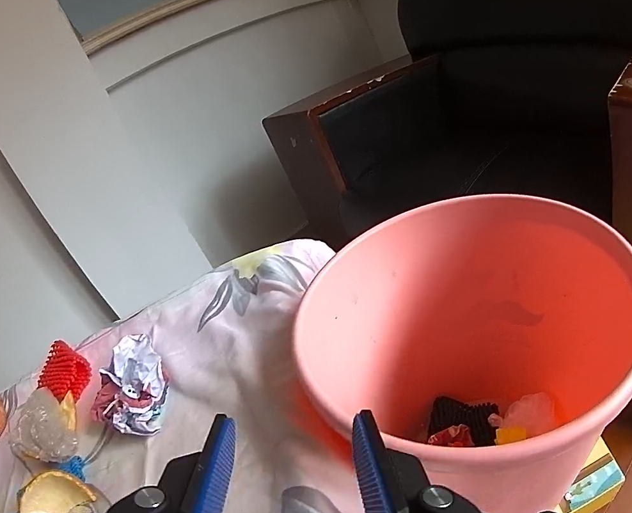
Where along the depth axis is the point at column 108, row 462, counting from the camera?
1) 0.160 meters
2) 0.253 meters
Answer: 2) 0.253 meters
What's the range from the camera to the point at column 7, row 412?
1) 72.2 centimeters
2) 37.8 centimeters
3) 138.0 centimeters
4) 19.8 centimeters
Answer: 2) 37.8 centimeters
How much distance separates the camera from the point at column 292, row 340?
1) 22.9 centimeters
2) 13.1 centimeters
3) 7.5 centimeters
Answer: 1) 22.9 centimeters
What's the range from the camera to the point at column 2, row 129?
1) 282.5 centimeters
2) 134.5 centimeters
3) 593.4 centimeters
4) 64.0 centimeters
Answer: 4) 64.0 centimeters
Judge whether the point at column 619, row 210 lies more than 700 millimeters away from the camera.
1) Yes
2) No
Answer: 2) No
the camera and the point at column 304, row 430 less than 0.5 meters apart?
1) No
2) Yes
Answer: 2) Yes
